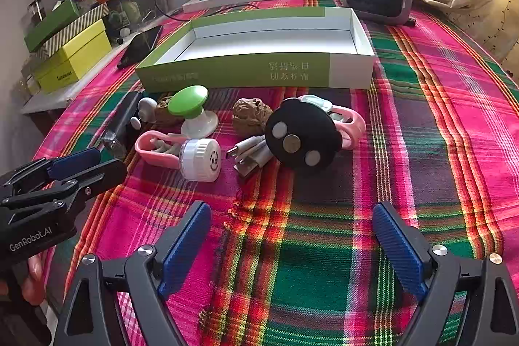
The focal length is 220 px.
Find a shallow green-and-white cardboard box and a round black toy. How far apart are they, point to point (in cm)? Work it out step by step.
Shallow green-and-white cardboard box: pixel (310, 46), depth ≈ 24.9 cm
Round black toy: pixel (302, 136), depth ≈ 12.6 cm
Difference in the image plane ≈ 11.4 cm
Depth difference = 24.9 - 12.6 = 12.3 cm
Total distance = √(difference in the image plane² + depth difference²) = √(11.4² + 12.3²) = 16.8 cm
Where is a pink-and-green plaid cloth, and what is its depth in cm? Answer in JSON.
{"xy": [292, 284], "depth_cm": 9.5}
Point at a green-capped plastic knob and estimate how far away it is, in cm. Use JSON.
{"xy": [186, 103], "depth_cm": 14.7}
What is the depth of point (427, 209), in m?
0.11
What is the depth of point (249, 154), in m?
0.14
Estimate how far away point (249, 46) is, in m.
0.26
